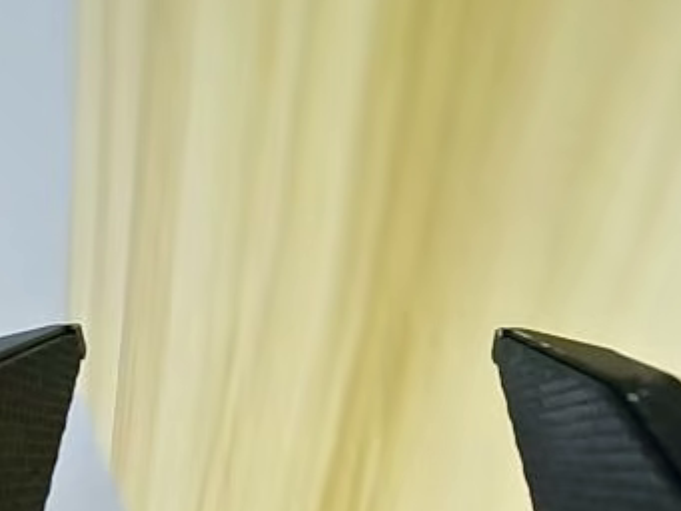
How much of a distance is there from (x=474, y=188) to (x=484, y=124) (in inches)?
0.73

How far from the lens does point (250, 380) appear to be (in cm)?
31.2

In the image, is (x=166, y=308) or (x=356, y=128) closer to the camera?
(x=356, y=128)

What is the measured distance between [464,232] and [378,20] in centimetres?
9.0

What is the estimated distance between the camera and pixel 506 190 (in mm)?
177

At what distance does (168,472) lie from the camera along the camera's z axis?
0.422 metres

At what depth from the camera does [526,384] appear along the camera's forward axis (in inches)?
3.43

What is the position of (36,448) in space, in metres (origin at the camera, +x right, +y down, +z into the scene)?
(-0.042, 0.027, 0.080)

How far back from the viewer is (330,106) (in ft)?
0.834

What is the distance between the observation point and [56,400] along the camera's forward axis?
0.086 m

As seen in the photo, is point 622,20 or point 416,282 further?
point 416,282

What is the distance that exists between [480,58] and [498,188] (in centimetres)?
3.9

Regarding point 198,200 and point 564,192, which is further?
point 198,200

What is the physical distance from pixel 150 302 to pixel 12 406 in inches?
15.97

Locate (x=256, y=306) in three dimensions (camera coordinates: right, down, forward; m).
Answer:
(-0.044, 0.027, 0.309)

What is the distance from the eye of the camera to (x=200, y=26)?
378 mm

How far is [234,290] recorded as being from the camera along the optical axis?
1.088 ft

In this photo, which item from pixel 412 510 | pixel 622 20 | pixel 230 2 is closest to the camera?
pixel 622 20

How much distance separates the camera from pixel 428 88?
206 millimetres

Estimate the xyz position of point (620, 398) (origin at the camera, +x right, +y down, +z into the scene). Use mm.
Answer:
(30, 16, 66)

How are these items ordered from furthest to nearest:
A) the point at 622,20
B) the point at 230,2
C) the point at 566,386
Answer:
1. the point at 230,2
2. the point at 622,20
3. the point at 566,386

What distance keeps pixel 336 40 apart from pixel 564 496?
213 millimetres

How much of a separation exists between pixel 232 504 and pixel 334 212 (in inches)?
7.38
